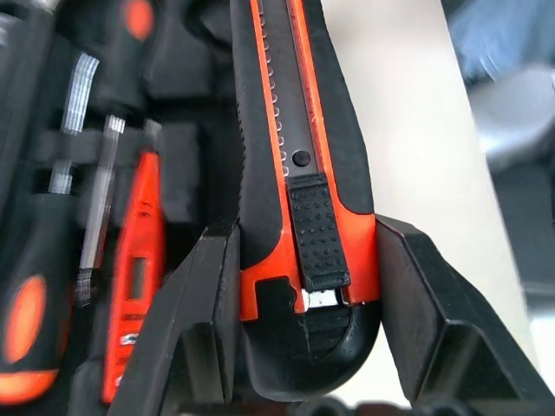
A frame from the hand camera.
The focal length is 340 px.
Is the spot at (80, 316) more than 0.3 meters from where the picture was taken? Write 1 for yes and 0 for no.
0
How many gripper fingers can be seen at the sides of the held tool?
Two
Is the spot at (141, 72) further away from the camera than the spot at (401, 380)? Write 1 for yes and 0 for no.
1
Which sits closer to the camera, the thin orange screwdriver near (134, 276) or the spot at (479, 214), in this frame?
The thin orange screwdriver near (134, 276).
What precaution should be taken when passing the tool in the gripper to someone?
Keep its blade fully retracted
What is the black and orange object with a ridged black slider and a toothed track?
A retractable utility knife
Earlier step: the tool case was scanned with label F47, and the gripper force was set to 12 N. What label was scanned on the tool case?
The label scanned on the tool case was F47.
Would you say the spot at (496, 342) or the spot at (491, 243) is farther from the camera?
The spot at (491, 243).
